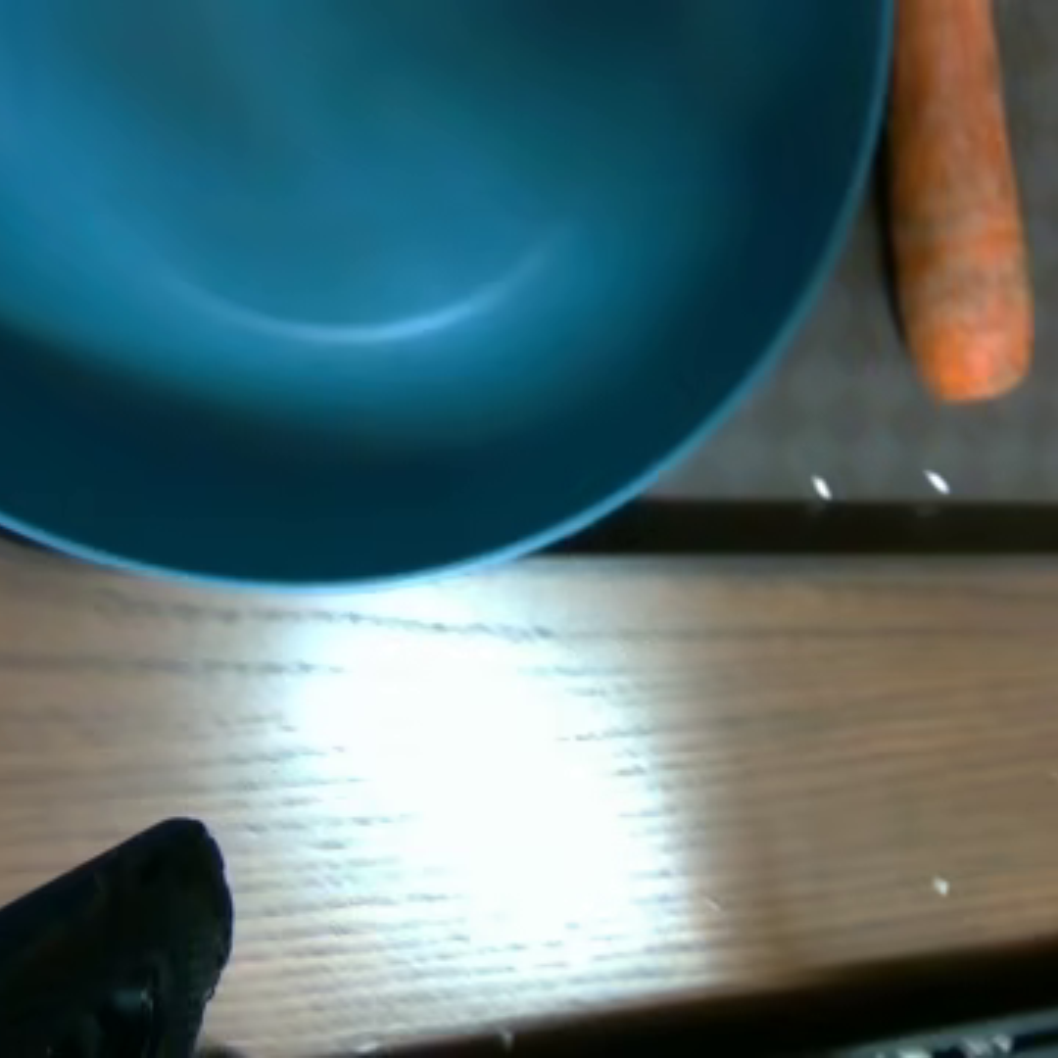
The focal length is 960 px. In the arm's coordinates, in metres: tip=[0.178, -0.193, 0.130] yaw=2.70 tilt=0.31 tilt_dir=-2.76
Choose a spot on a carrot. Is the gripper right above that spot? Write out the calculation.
Carrot: pixel (962, 268)
Going straight down, the gripper lands at: (538, 546)
Offset right in the image: about 0.090 m
Offset up in the image: about 0.063 m
Image right, in the arm's axes = (cos(yaw), sin(yaw)) = (cos(2.70), sin(2.70)) = (-0.904, 0.427)
Image up, in the arm's axes = (-sin(yaw), cos(yaw)) = (-0.427, -0.904)
Move = offset right * image right + offset up * image up = 0.090 * (-0.904, 0.427) + 0.063 * (-0.427, -0.904) = (-0.108, -0.019) m
Goal = tip + move = (0.178, -0.193) + (-0.108, -0.019) = (0.070, -0.212) m
Distance to move = sqrt((-0.108)^2 + (-0.019)^2) = 0.110 m
Lined up (within 0.02 m)? 0.110 >= 0.02, so no
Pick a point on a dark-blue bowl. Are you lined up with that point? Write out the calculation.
Dark-blue bowl: pixel (283, 289)
Going straight down, the gripper lands at: (538, 546)
Offset right in the image: about -0.053 m
Offset up in the image: about 0.058 m
Image right, in the arm's axes = (cos(yaw), sin(yaw)) = (cos(2.70), sin(2.70)) = (-0.904, 0.427)
Image up, in the arm's axes = (-sin(yaw), cos(yaw)) = (-0.427, -0.904)
Move = offset right * image right + offset up * image up = -0.053 * (-0.904, 0.427) + 0.058 * (-0.427, -0.904) = (0.023, -0.075) m
Goal = tip + move = (0.178, -0.193) + (0.023, -0.075) = (0.201, -0.268) m
Distance to move = sqrt(0.023^2 + (-0.075)^2) = 0.078 m
Lined up (within 0.02 m)? 0.078 >= 0.02, so no
